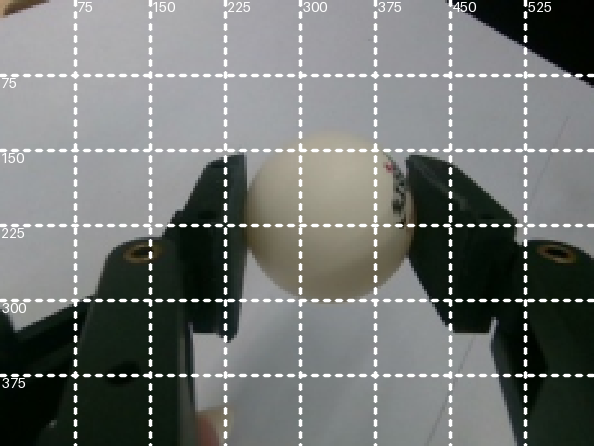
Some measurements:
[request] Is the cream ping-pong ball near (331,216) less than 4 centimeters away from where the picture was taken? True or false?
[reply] False
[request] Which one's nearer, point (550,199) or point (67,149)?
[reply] Point (67,149)
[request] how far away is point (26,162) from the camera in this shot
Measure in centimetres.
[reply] Approximately 18.1 centimeters
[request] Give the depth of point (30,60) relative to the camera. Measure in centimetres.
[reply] Approximately 21.3 centimeters
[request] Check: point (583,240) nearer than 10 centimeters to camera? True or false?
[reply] False
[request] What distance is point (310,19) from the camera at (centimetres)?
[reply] Approximately 29.0 centimeters
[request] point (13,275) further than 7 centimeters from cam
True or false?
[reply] True
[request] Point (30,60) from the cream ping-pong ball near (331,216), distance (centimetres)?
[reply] Approximately 21.3 centimeters
